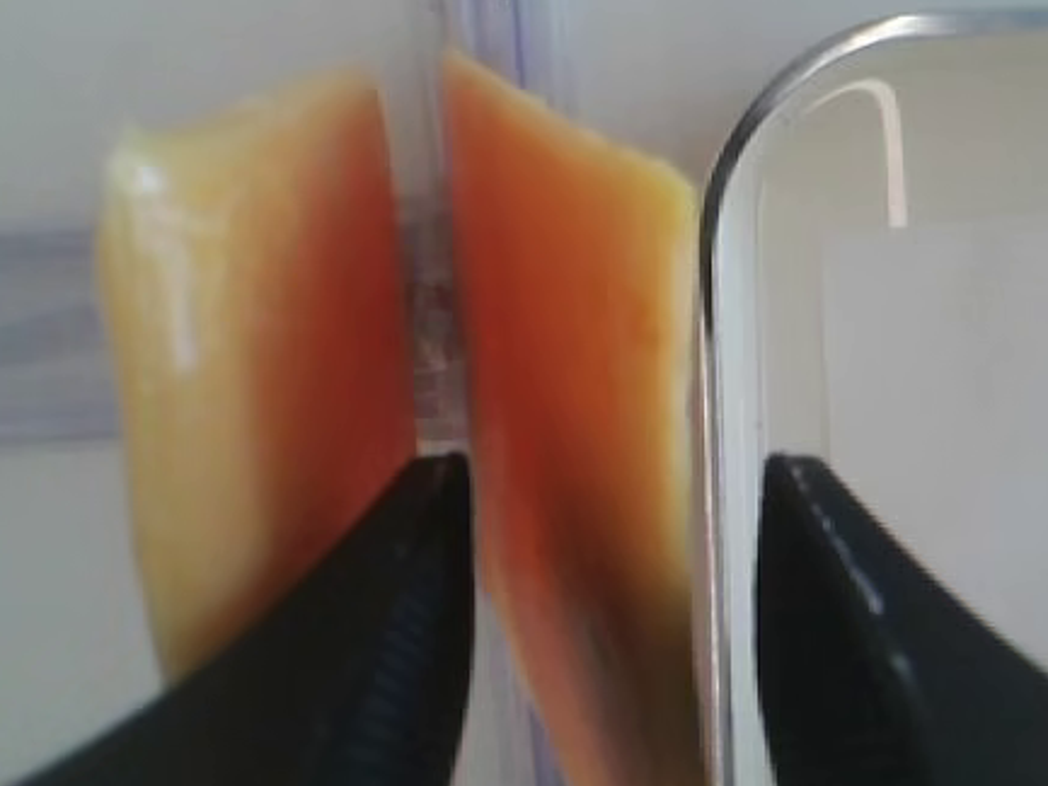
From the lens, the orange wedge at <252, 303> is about 9.5 centimeters away.
